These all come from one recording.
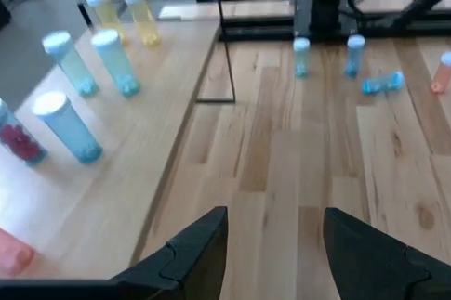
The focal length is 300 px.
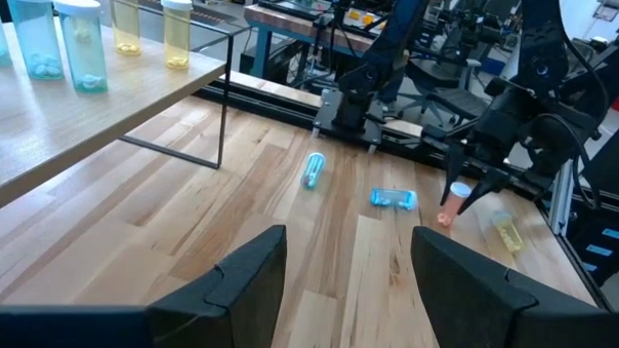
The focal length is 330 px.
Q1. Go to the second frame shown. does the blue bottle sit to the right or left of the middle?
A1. left

